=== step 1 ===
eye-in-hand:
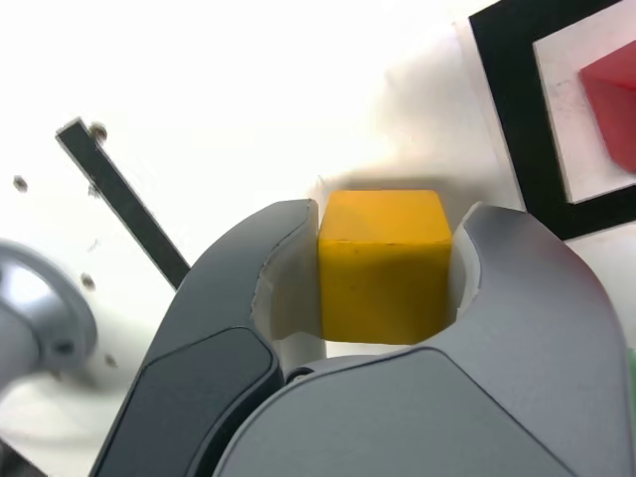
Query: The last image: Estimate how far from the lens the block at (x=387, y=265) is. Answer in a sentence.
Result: The camera sees the block at (x=387, y=265) at a depth of 114 mm.
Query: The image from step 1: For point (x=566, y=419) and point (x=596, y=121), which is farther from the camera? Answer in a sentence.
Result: Between point (x=566, y=419) and point (x=596, y=121), the object deeper in the scene is point (x=596, y=121).
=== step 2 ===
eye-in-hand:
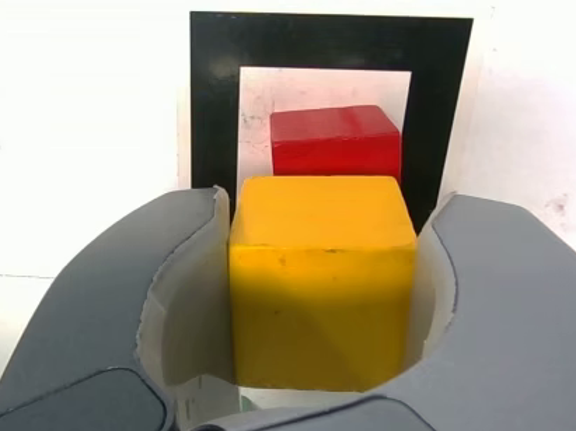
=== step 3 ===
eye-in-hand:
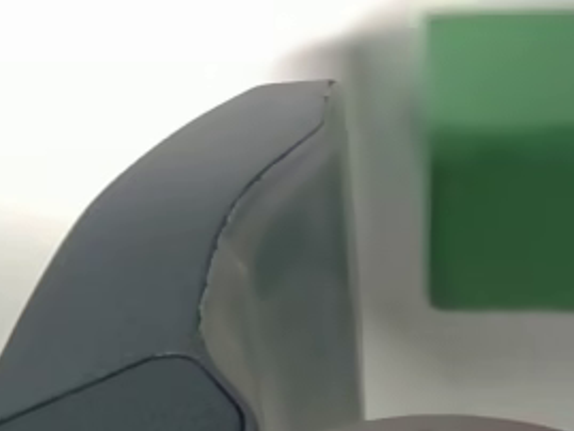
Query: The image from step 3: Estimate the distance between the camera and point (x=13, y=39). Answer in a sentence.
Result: Point (x=13, y=39) appears at a camera distance of 169 mm.
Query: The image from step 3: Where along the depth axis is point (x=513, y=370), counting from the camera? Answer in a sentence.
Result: The picture puts point (x=513, y=370) at a depth of 214 mm.
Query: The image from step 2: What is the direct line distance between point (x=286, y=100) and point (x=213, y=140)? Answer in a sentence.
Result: Measured in 3D, the distance from point (x=286, y=100) to point (x=213, y=140) is 31 mm.
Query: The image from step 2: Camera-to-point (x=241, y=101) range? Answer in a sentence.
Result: The camera's distance to point (x=241, y=101) comes out to 205 mm.
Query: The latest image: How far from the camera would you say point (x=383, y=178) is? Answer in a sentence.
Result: As far as I can tell, point (x=383, y=178) is 180 mm from the camera.
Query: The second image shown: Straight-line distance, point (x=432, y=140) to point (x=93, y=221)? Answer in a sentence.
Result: Point (x=93, y=221) lies at a distance from point (x=432, y=140) of about 138 mm.
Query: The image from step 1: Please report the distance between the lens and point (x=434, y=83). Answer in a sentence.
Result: The camera is separated from point (x=434, y=83) by 153 mm.
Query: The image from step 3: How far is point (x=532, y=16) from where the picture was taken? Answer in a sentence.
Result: The depth of point (x=532, y=16) is 150 mm.
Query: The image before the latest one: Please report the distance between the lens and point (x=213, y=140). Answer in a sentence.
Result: The distance between the lens and point (x=213, y=140) is 210 mm.
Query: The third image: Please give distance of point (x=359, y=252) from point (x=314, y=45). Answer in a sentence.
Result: Taking depth into account, point (x=359, y=252) and point (x=314, y=45) are 55 mm apart.
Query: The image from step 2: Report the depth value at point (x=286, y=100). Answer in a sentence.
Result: Point (x=286, y=100) lies at roughly 206 mm from the camera.
